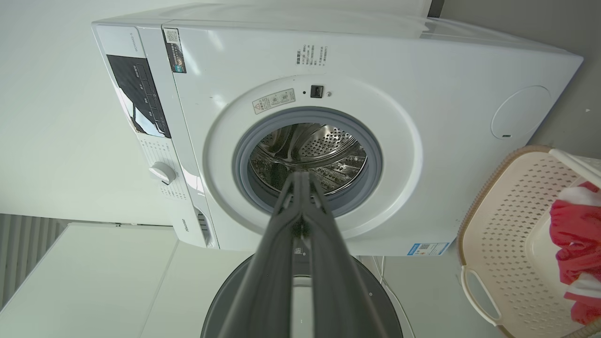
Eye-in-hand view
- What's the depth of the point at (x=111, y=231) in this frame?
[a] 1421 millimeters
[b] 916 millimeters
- a
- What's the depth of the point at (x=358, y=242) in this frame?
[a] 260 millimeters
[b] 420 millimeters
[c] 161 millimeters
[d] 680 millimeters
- d
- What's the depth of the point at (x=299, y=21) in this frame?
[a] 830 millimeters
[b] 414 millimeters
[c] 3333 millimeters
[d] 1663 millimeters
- b
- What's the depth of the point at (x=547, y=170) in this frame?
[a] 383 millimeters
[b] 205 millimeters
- a
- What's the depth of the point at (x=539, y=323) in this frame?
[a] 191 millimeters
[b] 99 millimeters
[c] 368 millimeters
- c
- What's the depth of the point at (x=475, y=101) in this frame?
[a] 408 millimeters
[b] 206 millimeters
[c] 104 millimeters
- a
